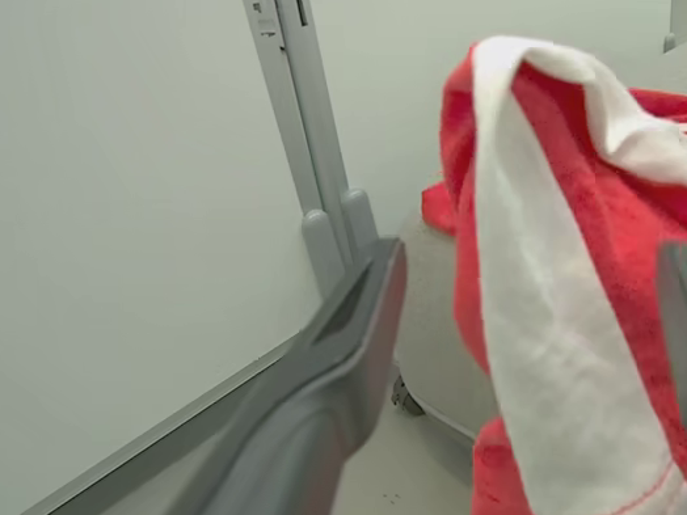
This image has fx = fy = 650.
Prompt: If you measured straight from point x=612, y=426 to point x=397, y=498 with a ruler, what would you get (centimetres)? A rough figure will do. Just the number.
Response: 68

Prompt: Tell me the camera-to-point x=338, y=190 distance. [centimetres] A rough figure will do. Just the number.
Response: 89

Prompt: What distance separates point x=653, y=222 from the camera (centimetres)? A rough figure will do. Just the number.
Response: 11

